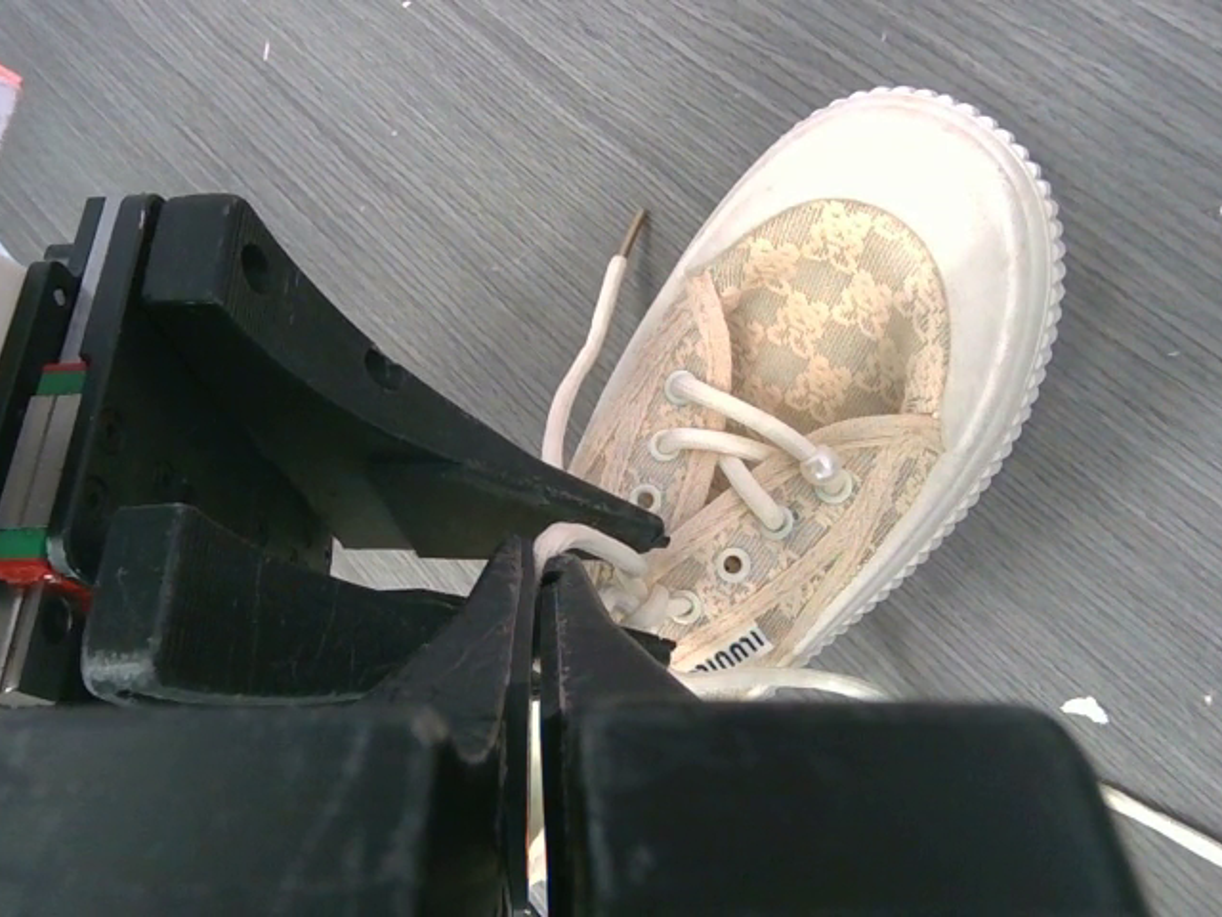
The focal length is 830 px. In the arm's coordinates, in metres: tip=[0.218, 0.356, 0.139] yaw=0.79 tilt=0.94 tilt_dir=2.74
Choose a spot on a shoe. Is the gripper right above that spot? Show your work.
Shoe: pixel (812, 411)
Spot straight below the gripper: (723, 516)
Offset right in the image ~ 0.033 m
Offset up in the image ~ 0.031 m
Image right, in the arm's axes = (cos(yaw), sin(yaw)) = (cos(0.79), sin(0.79)) = (0.704, 0.710)
Image up, in the arm's axes = (-sin(yaw), cos(yaw)) = (-0.710, 0.704)
Move = offset right * image right + offset up * image up = 0.033 * (0.704, 0.710) + 0.031 * (-0.710, 0.704) = (0.001, 0.045) m
Target = tip + move = (0.218, 0.356) + (0.001, 0.045) = (0.219, 0.401) m
Length of the move = sqrt(0.001**2 + 0.045**2) = 0.045 m
Lined up (within 0.02 m)? 0.045 >= 0.02, so no
